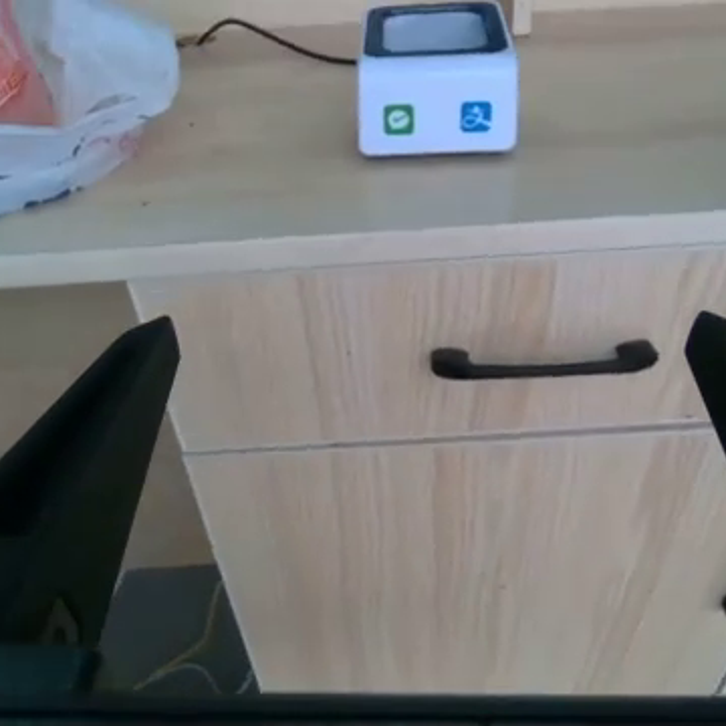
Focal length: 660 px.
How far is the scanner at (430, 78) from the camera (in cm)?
38.9
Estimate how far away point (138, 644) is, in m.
1.164
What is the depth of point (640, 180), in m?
0.382
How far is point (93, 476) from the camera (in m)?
0.086
